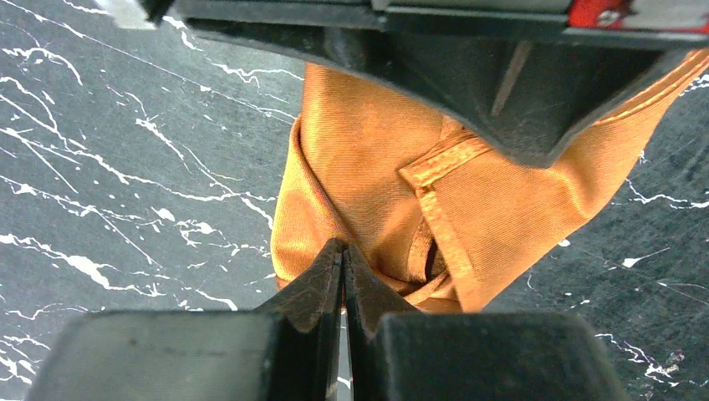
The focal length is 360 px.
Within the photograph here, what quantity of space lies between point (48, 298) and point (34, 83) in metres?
0.132

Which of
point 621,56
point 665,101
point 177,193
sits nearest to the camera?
point 621,56

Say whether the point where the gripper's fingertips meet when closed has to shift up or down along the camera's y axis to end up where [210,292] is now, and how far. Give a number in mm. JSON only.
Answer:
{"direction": "down", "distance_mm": 31}

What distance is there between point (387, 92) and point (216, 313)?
12.0cm

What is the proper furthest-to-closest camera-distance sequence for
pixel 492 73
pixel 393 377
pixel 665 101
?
pixel 665 101 > pixel 492 73 > pixel 393 377

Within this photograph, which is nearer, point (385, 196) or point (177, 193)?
point (385, 196)

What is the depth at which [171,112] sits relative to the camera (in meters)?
0.165

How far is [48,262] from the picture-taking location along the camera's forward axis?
0.692ft

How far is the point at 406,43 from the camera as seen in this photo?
0.090 meters

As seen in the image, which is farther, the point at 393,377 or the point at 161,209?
the point at 161,209

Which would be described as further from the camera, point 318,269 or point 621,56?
point 318,269

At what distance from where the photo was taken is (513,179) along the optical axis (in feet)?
0.446

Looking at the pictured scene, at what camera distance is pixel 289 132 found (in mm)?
159

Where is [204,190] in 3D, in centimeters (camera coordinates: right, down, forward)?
(-7.0, -0.7, 17.7)

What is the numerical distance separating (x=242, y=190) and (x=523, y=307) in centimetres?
14.5

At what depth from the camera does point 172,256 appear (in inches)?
7.64

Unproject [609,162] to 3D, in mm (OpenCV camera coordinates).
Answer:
(89, -14, 122)

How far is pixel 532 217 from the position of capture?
5.38 inches

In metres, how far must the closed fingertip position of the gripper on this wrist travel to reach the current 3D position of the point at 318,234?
0.014

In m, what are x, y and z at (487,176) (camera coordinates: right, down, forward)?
(0.054, -0.011, 0.139)

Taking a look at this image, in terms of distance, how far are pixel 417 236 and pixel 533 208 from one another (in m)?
0.046

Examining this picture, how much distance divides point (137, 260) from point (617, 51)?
0.222 m

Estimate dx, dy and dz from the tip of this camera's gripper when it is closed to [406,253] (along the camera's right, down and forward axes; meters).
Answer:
(0.028, 0.004, 0.006)

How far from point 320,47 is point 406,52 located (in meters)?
0.023

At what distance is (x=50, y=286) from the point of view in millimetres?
217

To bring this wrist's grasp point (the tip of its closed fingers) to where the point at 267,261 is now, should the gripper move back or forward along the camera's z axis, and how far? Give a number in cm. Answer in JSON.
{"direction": "forward", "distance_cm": 3.5}

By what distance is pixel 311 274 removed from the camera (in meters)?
0.104
